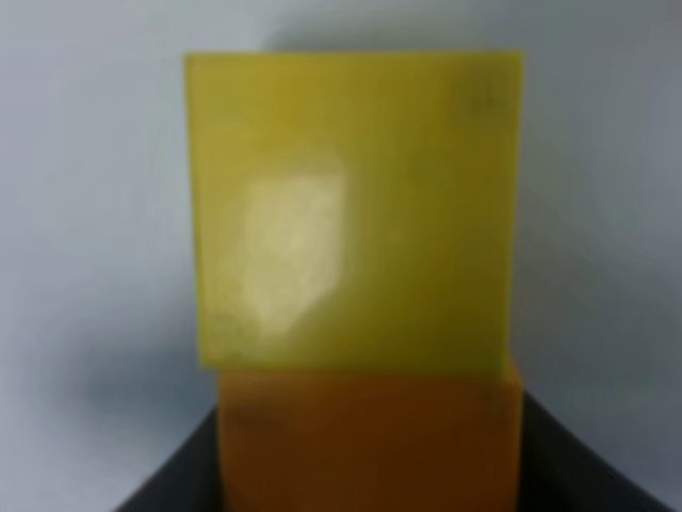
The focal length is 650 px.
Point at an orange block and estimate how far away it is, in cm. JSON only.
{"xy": [368, 437], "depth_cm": 10.0}
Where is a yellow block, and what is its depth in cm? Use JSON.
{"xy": [352, 208], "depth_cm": 9.1}
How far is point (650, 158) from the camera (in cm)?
11.7
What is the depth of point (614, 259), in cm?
12.2
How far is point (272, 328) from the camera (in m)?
0.096
